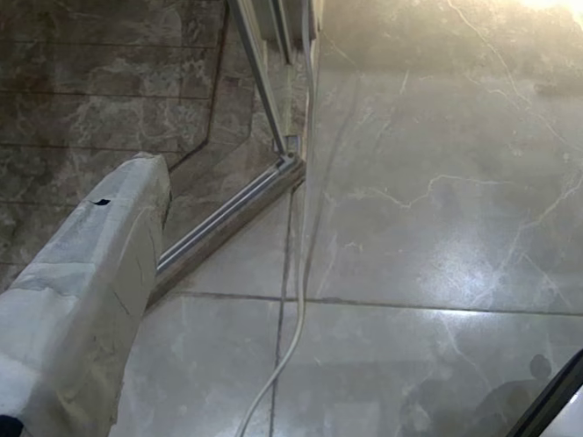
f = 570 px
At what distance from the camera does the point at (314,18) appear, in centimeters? 68.1 cm
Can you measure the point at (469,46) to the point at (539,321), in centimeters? 35.2 cm
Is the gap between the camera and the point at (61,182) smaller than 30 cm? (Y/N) N
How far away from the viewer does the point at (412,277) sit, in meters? 0.643 m
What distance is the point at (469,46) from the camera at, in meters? 0.711 m
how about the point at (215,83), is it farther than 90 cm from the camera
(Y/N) N
